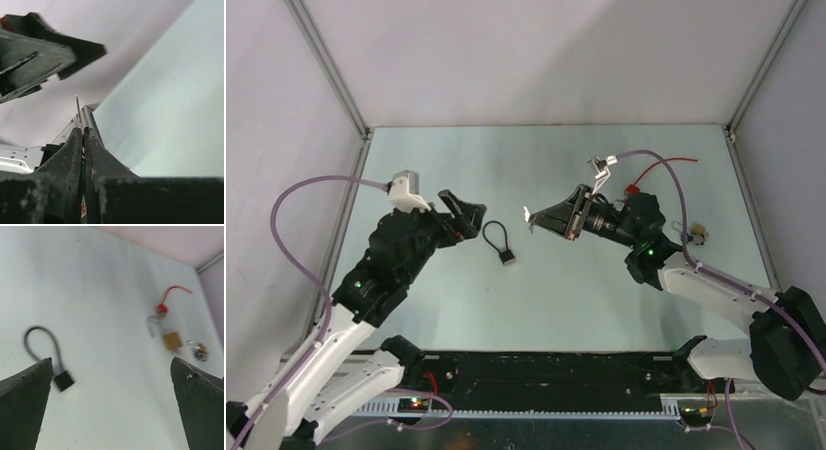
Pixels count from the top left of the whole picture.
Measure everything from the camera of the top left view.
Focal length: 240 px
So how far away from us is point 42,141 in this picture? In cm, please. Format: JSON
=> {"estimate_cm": 85.4}
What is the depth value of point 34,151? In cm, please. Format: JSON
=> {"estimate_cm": 49.1}
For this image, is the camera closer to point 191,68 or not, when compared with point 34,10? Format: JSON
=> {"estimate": true}
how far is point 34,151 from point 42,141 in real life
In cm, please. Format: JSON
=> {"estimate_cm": 37.5}
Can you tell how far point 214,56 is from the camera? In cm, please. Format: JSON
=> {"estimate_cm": 50.2}
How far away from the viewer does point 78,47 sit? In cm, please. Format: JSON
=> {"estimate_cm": 29.0}
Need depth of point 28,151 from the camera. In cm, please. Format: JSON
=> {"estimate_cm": 49.1}
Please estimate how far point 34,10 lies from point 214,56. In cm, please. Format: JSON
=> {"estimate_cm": 45.9}
